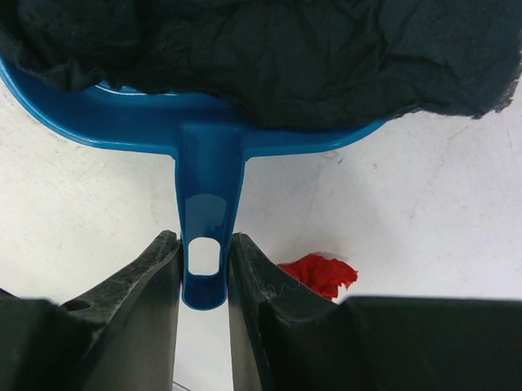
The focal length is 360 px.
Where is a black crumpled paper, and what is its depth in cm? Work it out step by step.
Location: (259, 49)
Edge pixels: (22, 65), (520, 65)
Size in the image = 520 - 22 = 498 px
Physical size: about 11.7 cm
Distance from the camera = focal length * physical size / size in the image = 360 * 11.7 / 498 = 8.5 cm
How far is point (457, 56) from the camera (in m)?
0.083
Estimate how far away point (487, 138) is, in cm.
16.6
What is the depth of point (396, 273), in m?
0.226
